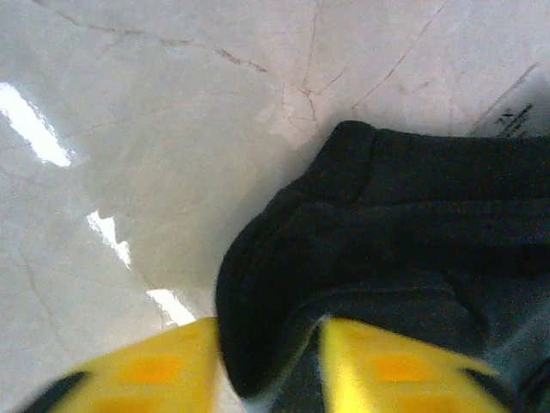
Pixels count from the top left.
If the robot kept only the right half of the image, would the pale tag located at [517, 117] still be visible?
yes

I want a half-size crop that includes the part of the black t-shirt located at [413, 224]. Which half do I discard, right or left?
left

